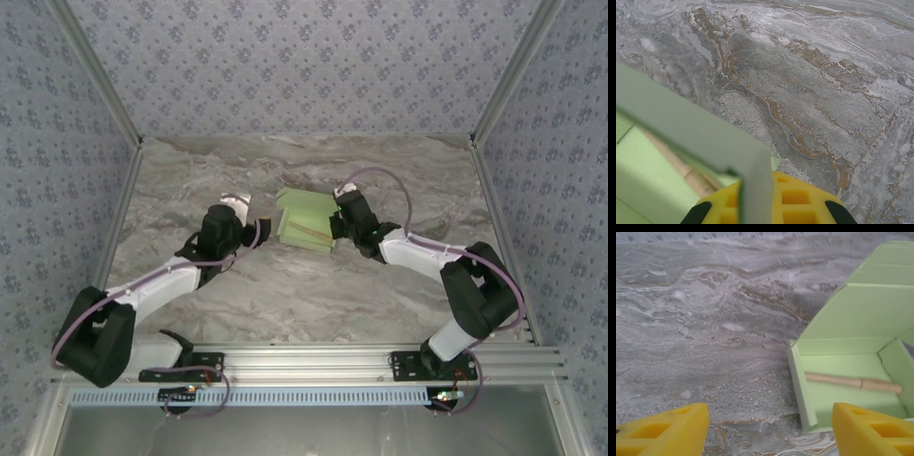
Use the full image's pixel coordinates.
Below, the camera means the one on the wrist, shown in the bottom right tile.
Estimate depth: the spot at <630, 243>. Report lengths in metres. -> Estimated at 0.359 metres.
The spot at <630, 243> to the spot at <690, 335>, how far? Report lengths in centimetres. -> It comes to 26.7 centimetres.
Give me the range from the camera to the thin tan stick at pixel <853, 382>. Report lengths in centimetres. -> Its depth is about 24.0 centimetres.
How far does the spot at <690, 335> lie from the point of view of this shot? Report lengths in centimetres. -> Depth: 26.0 centimetres.
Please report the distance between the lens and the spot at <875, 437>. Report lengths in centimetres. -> Around 5.9 centimetres.
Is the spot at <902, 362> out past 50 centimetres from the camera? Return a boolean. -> False
